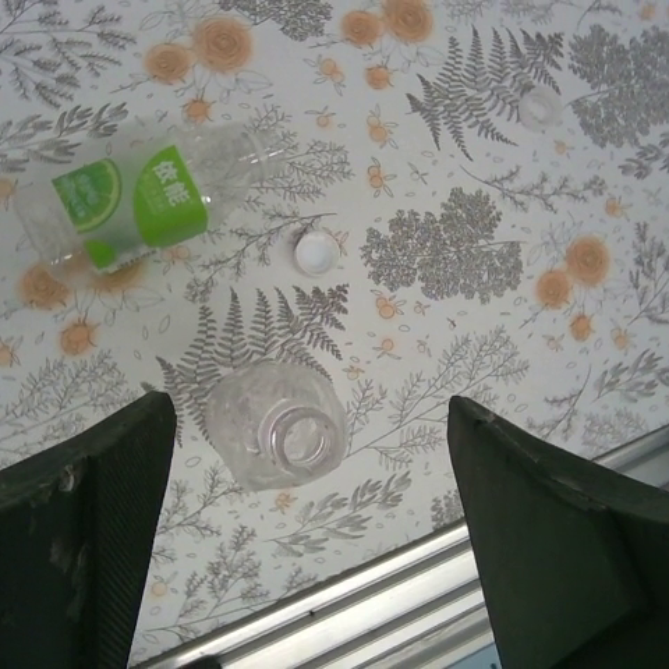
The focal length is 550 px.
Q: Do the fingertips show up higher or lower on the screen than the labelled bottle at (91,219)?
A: The fingertips are lower in the photo.
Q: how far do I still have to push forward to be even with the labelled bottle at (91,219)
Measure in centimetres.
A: Around 16.1 cm to go.
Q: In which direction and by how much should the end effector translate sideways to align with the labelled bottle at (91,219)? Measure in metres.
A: Approximately 0.122 m to the left.
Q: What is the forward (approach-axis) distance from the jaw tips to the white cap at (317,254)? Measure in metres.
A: Something like 0.207 m.
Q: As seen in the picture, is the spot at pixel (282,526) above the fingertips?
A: No.
